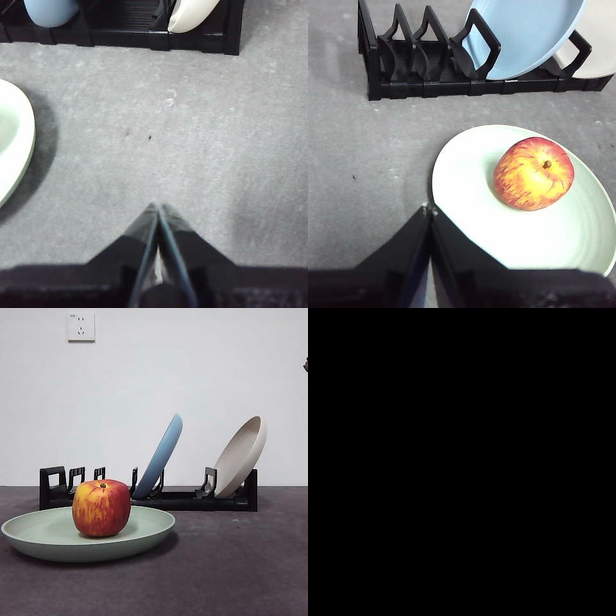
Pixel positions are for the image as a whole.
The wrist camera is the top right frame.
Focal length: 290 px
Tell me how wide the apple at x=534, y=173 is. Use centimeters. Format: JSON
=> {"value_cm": 8}
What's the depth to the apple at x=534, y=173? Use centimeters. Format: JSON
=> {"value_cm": 28}
